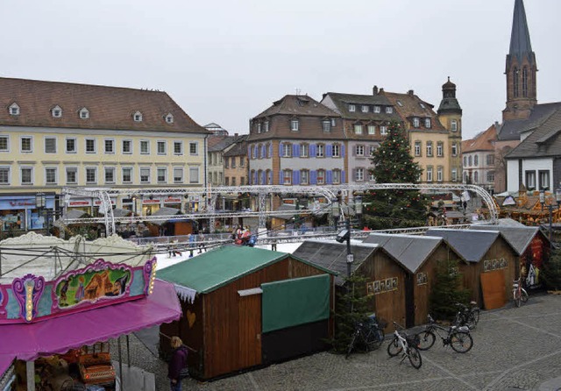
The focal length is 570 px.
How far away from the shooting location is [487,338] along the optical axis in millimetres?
17375

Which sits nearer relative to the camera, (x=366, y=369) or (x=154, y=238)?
(x=366, y=369)

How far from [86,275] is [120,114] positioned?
42951 millimetres

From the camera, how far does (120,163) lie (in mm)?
51094

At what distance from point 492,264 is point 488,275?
0.65 metres

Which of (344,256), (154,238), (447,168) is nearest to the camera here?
(344,256)

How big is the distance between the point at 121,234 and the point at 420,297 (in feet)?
61.1

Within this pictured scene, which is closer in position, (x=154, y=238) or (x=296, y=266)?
(x=296, y=266)

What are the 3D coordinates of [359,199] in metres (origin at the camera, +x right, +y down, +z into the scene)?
(2.65, 0.13, 19.09)

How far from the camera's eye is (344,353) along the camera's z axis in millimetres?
15930

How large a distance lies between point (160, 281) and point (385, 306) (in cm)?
741

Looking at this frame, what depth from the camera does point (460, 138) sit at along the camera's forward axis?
227 ft

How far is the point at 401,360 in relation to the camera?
1511 centimetres

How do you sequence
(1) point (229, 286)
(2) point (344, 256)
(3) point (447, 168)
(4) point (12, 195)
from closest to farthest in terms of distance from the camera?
1. (1) point (229, 286)
2. (2) point (344, 256)
3. (4) point (12, 195)
4. (3) point (447, 168)

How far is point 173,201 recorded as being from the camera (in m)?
51.8

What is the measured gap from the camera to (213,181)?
261ft

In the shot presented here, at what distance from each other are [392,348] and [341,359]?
1.65 meters

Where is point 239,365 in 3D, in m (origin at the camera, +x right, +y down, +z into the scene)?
(-1.03, 4.30, 14.46)

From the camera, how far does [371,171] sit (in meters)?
44.8

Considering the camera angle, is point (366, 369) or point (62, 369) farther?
point (366, 369)

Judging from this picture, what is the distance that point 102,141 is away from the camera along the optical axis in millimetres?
50281

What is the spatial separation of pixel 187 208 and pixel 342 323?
34024mm

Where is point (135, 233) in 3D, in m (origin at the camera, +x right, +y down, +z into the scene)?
(-8.69, 2.28, 34.19)
